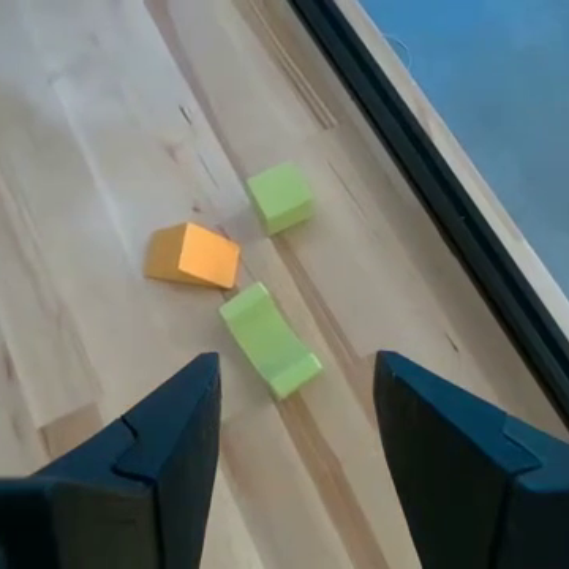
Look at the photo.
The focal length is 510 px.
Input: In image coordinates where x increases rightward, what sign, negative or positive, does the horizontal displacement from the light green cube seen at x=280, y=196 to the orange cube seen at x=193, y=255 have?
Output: negative
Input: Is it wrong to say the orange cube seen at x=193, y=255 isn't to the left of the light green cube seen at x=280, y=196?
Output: yes
